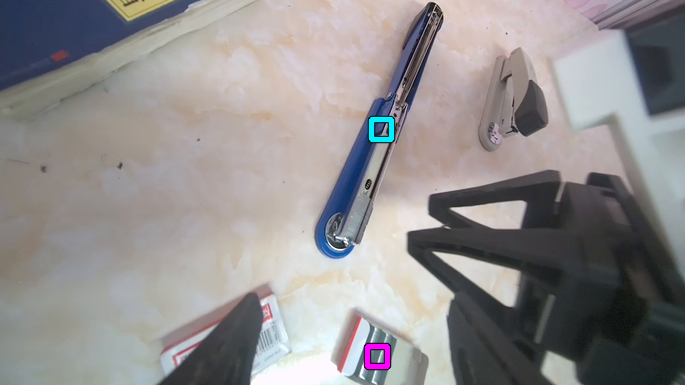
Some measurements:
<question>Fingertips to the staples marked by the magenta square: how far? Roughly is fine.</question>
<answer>approx. 16 centimetres</answer>
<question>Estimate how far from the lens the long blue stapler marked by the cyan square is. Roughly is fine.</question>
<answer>approx. 23 centimetres</answer>
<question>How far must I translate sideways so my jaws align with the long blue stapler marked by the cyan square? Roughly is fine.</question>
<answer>right by 3 centimetres</answer>
